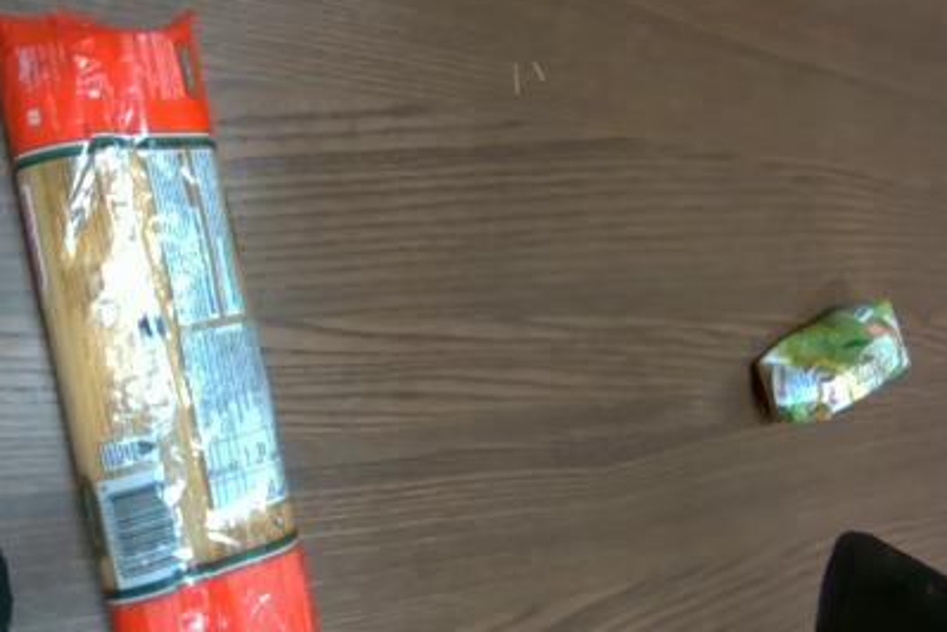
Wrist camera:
(1) Is the green tea packet near <834, 362>'s width under 2 cm? (Y/N)
Solution: N
(2) Find the depth of the green tea packet near <834, 362>.
Solution: approximately 53.3 cm
